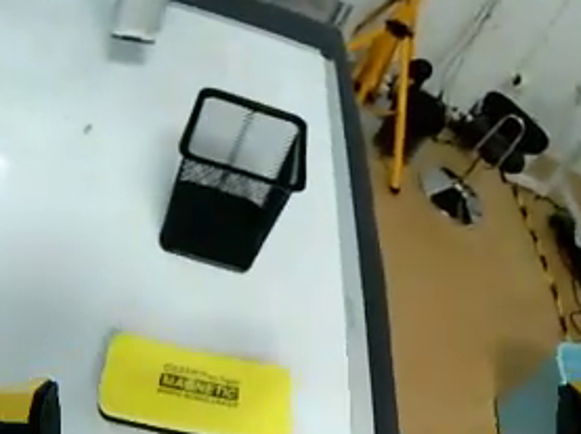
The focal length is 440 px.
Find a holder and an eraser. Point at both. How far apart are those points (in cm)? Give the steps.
Holder: pixel (238, 175), depth ~ 25.5 cm
Eraser: pixel (191, 388), depth ~ 22.4 cm
Offset in the image plane ~ 12.2 cm
Depth offset = 25.5 - 22.4 = 3.1 cm
Straight-line distance = sqrt(offset in the image plane**2 + depth offset**2) = sqrt(12.2**2 + 3.1**2) = 12.6 cm
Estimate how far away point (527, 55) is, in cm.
249.5
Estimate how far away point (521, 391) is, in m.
1.20
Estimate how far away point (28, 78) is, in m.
0.36
